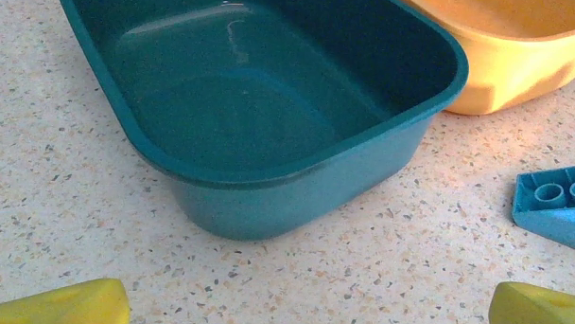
Operator: Gripper needs to face the yellow-orange container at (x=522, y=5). What's the shift across and up/down in m?
Robot: Right: 0.182 m / up: 0.053 m
Operator: fingertips to the yellow-orange container, forward component along the approach axis only in m?
Robot: 0.276 m
